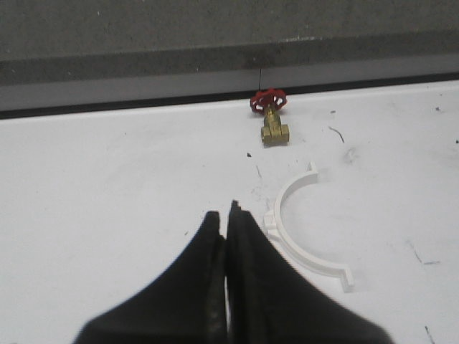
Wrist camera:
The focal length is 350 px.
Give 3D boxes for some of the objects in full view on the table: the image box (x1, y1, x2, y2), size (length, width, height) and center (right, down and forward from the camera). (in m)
white plastic semicircular ring: [264, 161, 354, 292]; [0.138, 0.071, 0.017]; [0.075, 0.057, 0.376] m
brass valve with red handle: [250, 88, 290, 145]; [0.086, 0.050, 0.042]; [0.055, -0.079, 0.468] m

